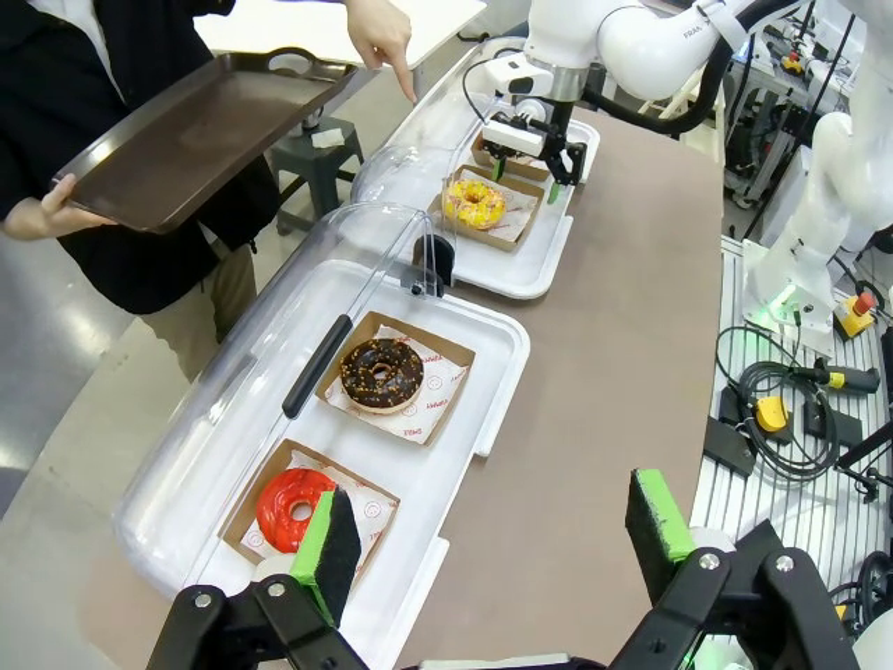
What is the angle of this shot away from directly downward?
34 degrees.
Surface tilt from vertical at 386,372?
86 degrees.
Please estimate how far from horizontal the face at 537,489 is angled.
0 degrees.
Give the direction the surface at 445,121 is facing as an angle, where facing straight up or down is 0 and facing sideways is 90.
15 degrees.
